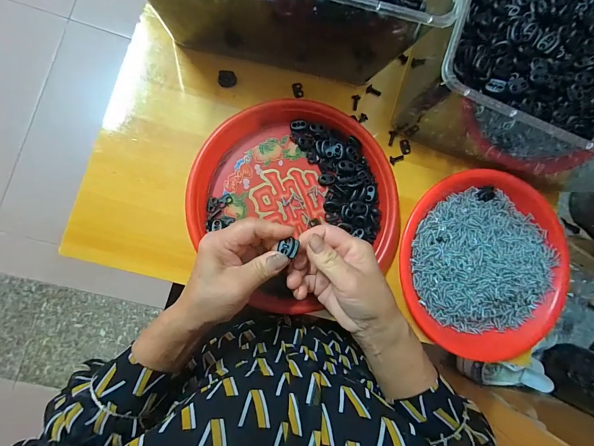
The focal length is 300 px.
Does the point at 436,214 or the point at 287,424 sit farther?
the point at 436,214

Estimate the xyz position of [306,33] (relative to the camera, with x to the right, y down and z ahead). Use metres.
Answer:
(0.012, -0.234, 0.363)

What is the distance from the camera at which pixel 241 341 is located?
0.346 meters

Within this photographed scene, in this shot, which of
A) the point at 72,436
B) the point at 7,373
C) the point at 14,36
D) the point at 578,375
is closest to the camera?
the point at 72,436

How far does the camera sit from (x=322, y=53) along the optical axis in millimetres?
375

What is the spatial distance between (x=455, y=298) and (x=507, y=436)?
59.3cm

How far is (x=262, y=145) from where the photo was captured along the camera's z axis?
360 mm

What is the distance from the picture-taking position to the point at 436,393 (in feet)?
0.963

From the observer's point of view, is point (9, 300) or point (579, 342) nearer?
point (9, 300)

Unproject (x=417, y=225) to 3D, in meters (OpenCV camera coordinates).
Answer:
(0.147, 0.003, 0.363)

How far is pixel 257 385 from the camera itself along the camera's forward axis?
0.228 m

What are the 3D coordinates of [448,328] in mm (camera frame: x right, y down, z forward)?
(192, 132, 379)

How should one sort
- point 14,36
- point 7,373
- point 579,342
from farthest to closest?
point 14,36 > point 579,342 > point 7,373

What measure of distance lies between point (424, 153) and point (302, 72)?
0.639 ft

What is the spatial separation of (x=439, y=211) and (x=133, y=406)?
0.383 m

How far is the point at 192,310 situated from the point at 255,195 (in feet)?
0.504

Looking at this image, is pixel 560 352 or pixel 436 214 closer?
pixel 436 214

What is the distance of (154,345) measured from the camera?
0.854 feet

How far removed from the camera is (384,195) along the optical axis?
1.187 feet

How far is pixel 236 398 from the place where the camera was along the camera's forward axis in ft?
0.706

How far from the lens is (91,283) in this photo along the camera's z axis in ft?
3.009

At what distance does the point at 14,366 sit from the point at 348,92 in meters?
1.028

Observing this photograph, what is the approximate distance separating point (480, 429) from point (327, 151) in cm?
32.5
